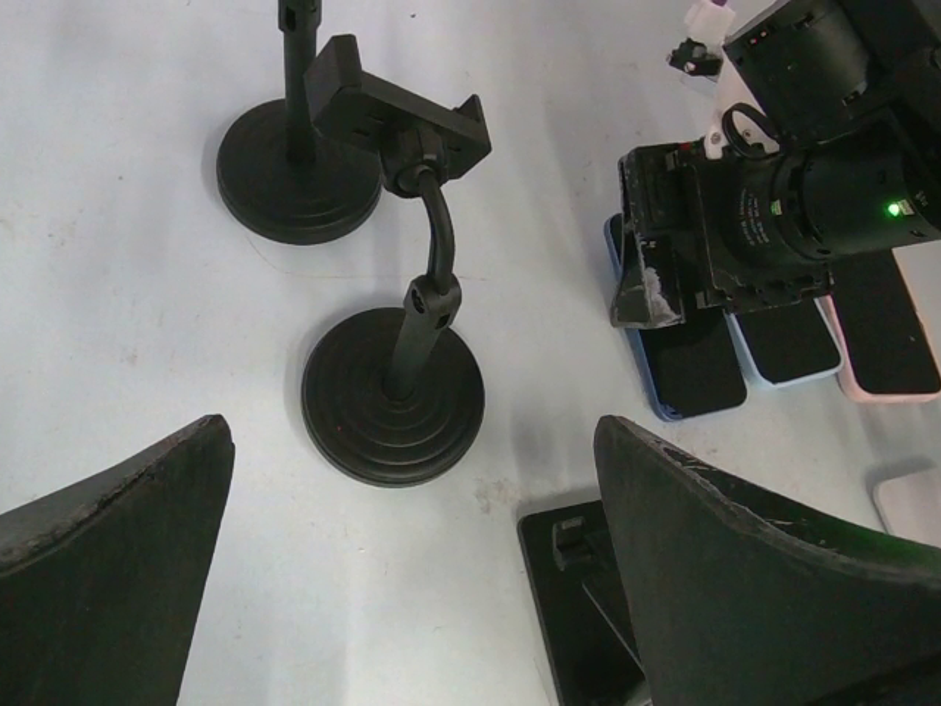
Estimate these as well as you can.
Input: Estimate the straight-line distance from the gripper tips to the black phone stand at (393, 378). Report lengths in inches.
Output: Approximately 7.6 inches.
